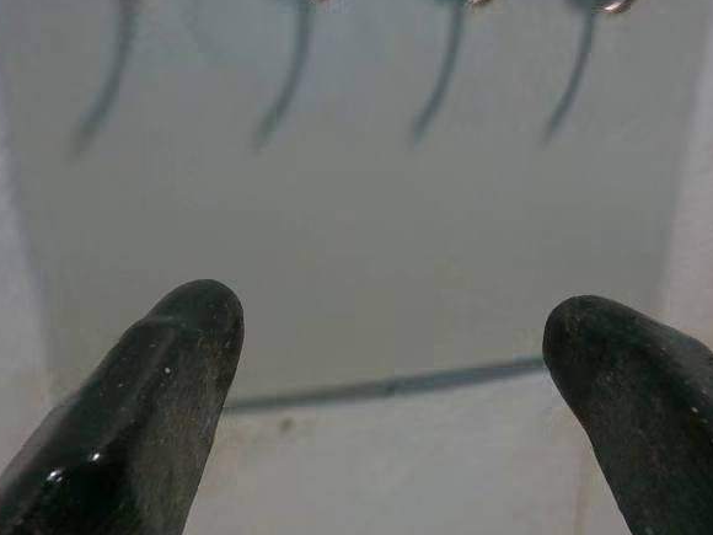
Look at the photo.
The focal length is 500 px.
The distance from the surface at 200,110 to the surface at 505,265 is 5.8 inches.
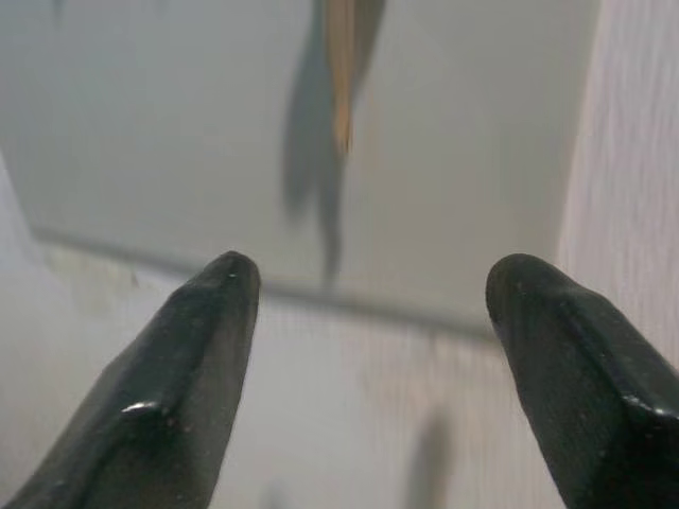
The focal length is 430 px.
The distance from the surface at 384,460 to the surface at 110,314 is 6.5 inches.
